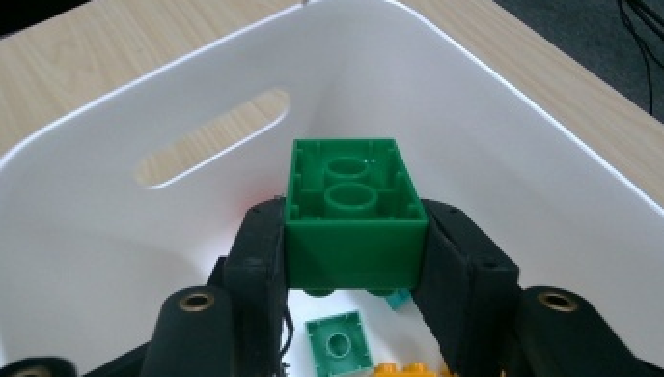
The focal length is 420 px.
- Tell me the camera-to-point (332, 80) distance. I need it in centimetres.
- 21.3 cm
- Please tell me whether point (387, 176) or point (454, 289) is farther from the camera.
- point (387, 176)
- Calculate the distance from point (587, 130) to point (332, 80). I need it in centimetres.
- 23.3 cm
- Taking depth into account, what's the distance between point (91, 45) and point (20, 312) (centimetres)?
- 31.8 cm
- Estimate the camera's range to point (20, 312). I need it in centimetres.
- 12.4 cm
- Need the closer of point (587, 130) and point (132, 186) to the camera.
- point (132, 186)
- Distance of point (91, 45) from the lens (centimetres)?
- 36.8 cm
